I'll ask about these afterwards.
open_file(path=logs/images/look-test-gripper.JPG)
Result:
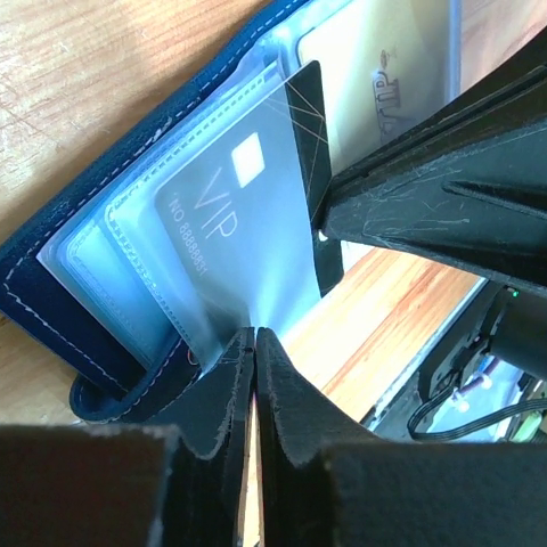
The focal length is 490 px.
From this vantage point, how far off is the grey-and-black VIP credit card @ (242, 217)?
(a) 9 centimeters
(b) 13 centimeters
b
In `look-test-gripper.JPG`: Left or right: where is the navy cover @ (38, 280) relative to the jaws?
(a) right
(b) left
b
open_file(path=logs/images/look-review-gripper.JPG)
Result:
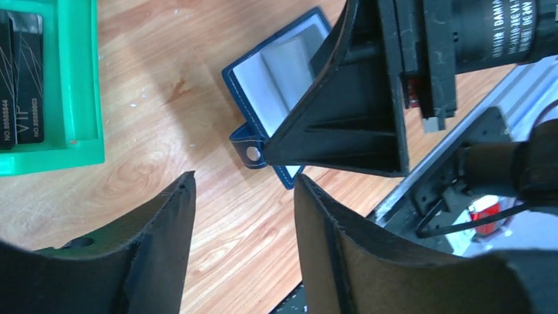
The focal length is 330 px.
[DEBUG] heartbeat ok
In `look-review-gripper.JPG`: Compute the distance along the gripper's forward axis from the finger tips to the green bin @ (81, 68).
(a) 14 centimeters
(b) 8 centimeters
b
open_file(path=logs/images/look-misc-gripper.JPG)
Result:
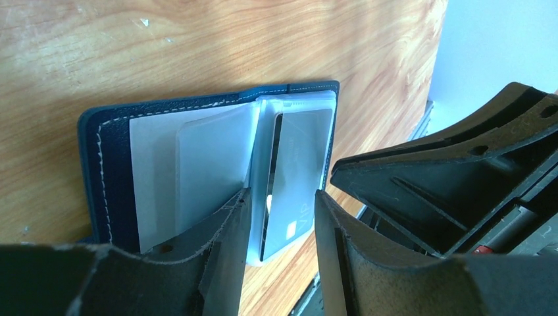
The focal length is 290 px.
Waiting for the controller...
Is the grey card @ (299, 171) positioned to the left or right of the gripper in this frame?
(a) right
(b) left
a
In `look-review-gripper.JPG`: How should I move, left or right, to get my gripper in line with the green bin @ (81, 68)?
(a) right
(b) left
b
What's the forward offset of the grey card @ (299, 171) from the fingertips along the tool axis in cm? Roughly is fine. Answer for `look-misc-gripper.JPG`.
2 centimeters
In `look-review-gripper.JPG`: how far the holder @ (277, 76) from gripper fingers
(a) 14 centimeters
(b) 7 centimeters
a
